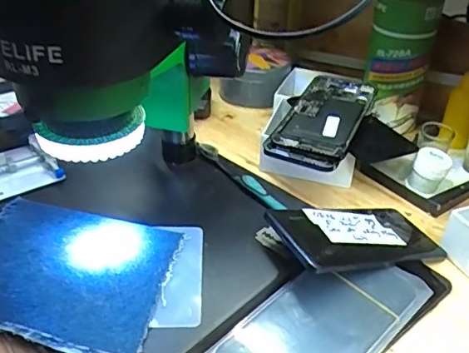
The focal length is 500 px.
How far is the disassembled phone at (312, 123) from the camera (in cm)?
54.4
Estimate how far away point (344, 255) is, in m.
0.429
